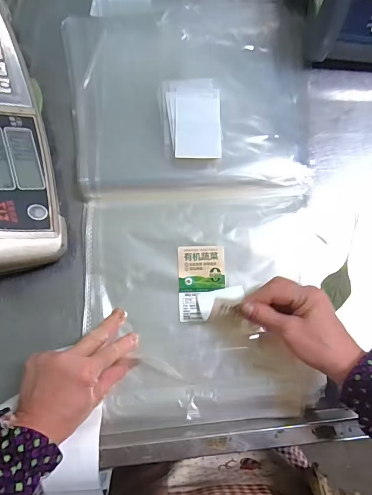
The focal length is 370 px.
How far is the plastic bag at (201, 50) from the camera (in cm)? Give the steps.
Endpoints: (70, 94), (306, 94)
Real size ≈ 29.7 cm
Size in the image = 306 − 70 = 236 px
Depth = focal length × real size / size in the image = 370 × 29.7 / 236 = 46.6 cm
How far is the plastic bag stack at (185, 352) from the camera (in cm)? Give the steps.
Endpoints: (84, 272), (298, 272)
Real size ≈ 25.3 cm
Size in the image = 298 − 84 = 214 px
Depth = focal length × real size / size in the image = 370 × 25.3 / 214 = 43.7 cm
